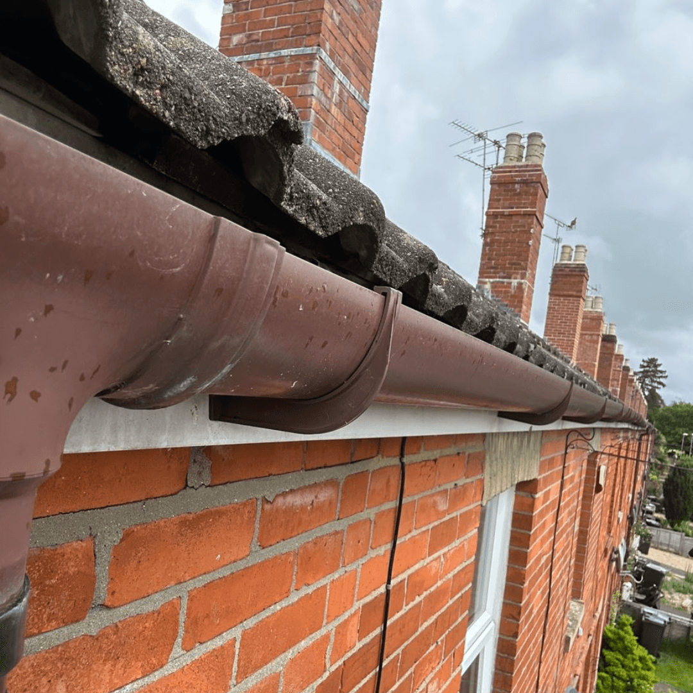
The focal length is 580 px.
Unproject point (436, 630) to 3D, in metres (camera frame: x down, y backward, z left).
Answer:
(1.01, -2.06, -0.32)

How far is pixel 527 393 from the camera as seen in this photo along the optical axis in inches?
66.6

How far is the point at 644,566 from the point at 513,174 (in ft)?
46.4

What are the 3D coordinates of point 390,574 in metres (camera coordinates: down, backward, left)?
(0.65, -1.65, -0.13)

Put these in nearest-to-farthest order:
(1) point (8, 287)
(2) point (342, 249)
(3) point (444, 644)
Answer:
(1) point (8, 287) → (2) point (342, 249) → (3) point (444, 644)

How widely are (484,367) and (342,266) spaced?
1.47 ft

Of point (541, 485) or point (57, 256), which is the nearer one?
point (57, 256)

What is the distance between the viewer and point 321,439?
127cm

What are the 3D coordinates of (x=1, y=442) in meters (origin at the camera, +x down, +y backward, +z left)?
(0.06, -0.38, 0.23)

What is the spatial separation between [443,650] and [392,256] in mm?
1726

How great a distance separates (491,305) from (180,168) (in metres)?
1.22

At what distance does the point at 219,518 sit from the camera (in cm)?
100

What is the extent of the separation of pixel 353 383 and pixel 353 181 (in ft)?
1.10

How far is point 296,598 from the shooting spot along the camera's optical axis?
4.06ft

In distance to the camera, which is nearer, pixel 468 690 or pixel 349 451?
pixel 349 451

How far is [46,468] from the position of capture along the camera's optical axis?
42 cm

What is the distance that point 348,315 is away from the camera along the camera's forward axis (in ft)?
2.30

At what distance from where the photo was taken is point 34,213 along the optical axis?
36 centimetres

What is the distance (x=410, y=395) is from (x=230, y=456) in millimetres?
338

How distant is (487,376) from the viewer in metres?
1.29

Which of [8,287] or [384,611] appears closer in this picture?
[8,287]

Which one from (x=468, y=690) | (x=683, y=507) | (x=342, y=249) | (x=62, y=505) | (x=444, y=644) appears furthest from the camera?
(x=683, y=507)

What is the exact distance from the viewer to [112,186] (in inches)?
15.9
